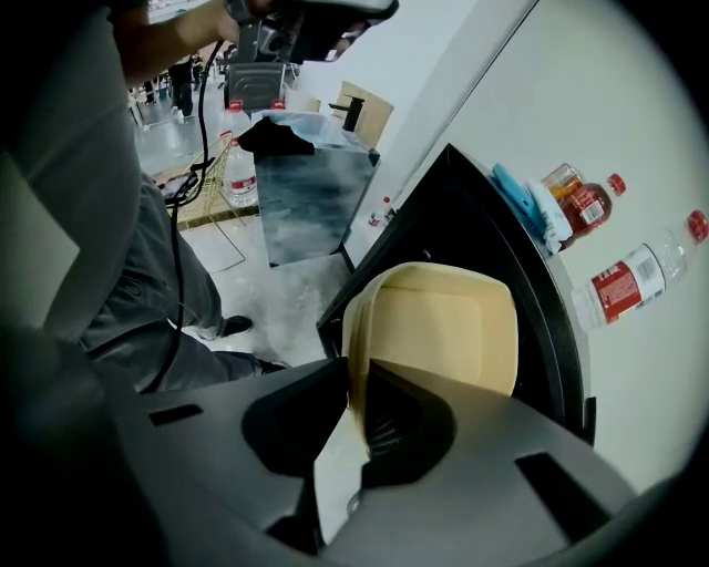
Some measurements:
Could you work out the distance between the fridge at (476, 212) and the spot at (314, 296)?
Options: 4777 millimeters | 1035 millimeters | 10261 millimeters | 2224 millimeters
1035 millimeters
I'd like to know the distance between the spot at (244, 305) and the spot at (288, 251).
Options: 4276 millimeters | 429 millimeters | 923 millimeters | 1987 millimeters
429 millimeters
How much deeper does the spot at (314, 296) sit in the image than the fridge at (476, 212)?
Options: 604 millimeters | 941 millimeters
941 millimeters
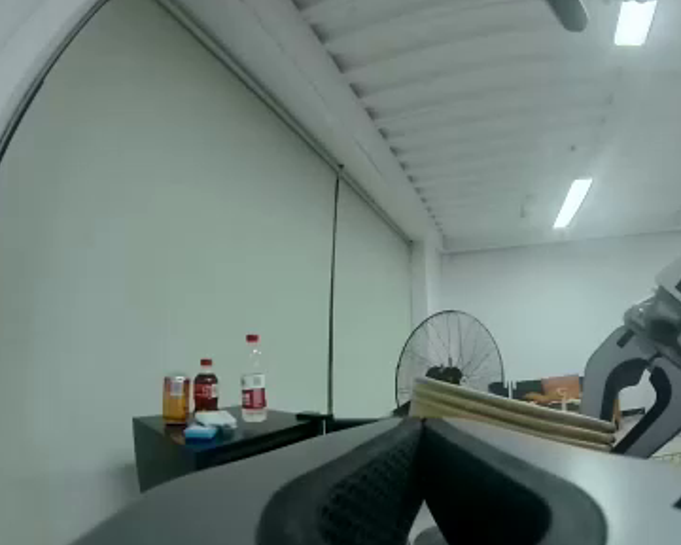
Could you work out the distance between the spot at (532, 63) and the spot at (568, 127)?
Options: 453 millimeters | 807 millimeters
807 millimeters
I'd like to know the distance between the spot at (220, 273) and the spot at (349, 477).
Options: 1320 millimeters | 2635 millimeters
1320 millimeters
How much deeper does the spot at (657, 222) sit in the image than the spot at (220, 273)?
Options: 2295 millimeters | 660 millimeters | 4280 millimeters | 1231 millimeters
1231 millimeters
